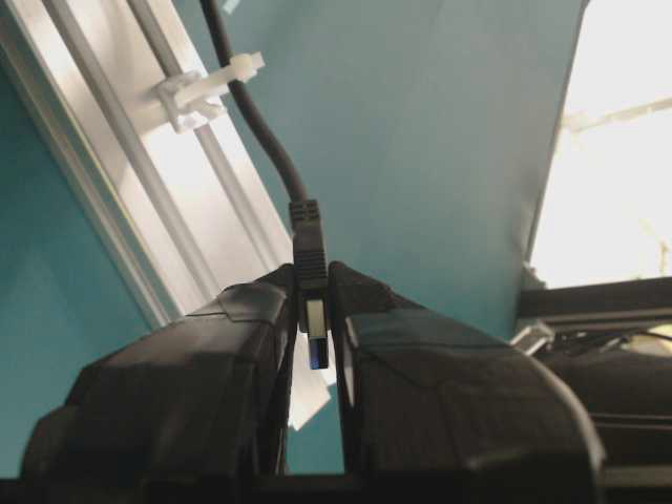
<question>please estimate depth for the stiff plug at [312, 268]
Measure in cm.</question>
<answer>~15.5cm</answer>
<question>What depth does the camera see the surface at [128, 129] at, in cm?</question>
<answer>~23.5cm</answer>
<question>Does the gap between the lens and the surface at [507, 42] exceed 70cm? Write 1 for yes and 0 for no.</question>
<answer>0</answer>
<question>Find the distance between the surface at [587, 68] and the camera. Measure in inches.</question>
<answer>~20.4in</answer>
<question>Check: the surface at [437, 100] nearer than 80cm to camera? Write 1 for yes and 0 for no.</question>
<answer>1</answer>
